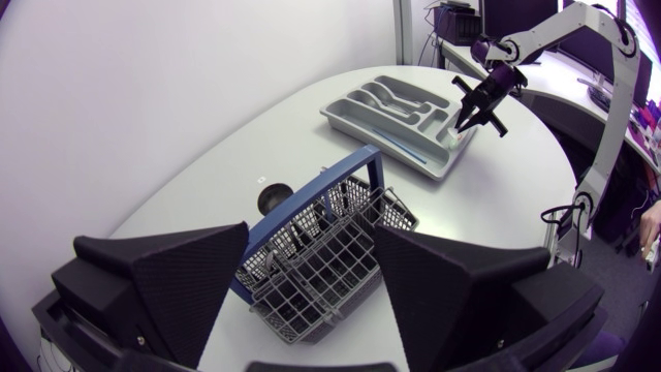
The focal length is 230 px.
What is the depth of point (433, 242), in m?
0.06
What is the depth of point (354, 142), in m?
0.58
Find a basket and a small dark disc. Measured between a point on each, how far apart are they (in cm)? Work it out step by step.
Basket: pixel (331, 233), depth ≈ 28.0 cm
Small dark disc: pixel (275, 193), depth ≈ 23.9 cm
Gap in the image plane ≈ 8.0 cm
Depth gap = 28.0 - 23.9 = 4.1 cm
Straight-line distance = √(gap in the image plane² + depth gap²) = √(8.0² + 4.1²) = 9.0 cm
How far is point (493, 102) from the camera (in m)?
0.35
